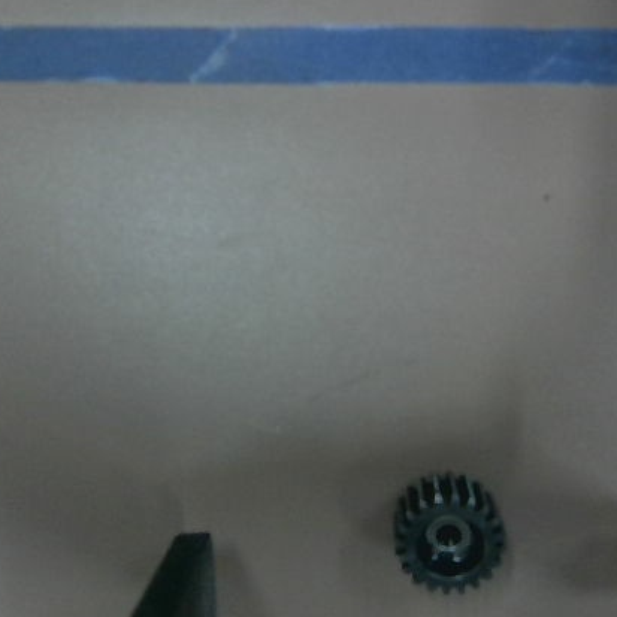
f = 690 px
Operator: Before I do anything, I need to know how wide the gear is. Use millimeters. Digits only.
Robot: 22
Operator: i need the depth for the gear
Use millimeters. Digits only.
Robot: 139
